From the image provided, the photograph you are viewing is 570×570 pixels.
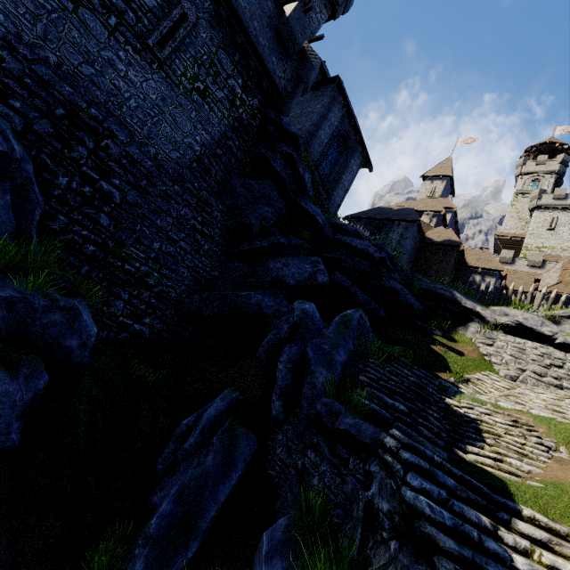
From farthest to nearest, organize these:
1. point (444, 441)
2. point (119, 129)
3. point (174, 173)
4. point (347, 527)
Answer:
point (174, 173) > point (119, 129) > point (444, 441) > point (347, 527)

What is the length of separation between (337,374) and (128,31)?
1329cm

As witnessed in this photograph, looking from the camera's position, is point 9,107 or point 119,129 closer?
point 9,107

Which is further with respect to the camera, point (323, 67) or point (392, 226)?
point (392, 226)

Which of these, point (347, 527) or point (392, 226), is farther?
point (392, 226)

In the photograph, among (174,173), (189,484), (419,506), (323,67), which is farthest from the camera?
(323,67)

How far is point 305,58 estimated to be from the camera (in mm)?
15219

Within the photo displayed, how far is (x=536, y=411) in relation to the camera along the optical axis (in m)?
8.81

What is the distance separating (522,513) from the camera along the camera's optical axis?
475cm

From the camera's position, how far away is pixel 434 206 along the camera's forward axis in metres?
31.4

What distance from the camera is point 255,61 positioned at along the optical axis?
1319cm

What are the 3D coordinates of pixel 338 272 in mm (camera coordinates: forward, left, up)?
(15391, -2910, 649)

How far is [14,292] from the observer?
5.92 meters

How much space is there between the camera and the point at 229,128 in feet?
43.5

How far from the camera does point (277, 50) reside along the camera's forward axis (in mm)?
13836

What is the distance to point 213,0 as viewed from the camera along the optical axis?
1155 cm

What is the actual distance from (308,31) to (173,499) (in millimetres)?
19329

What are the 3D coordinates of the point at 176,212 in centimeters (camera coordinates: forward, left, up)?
(1184, 449, 301)

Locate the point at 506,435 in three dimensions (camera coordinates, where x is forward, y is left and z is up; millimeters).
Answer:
(7133, -5539, -3778)

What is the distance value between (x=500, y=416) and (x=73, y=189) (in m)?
14.4

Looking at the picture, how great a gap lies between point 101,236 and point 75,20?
6565mm

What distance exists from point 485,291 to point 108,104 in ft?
71.9

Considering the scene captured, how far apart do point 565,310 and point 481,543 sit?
1645cm
